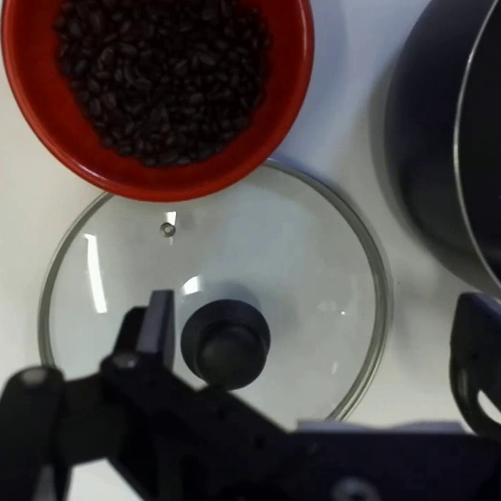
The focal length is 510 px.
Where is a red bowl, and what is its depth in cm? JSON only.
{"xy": [115, 172], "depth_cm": 28.8}
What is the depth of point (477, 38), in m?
0.235
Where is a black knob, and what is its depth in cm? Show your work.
Position in the image: (226, 338)
Opposite edges: (182, 330), (267, 354)
Apparent size = sqrt((267 - 182)^2 + (354 - 330)^2) = 88 px
Actual size: about 5.7 cm
Distance from the camera = focal length * actual size / apparent size = 510 * 5.7 / 88 = 33.0 cm
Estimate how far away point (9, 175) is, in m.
0.325
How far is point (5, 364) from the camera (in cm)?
35.6
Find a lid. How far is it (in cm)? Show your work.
Position in the image: (260, 249)
Opposite edges: (60, 245), (388, 317)
Apparent size = sqrt((388 - 60)^2 + (317 - 245)^2) = 336 px
Actual size: about 24.4 cm
Distance from the camera = focal length * actual size / apparent size = 510 * 24.4 / 336 = 37.0 cm
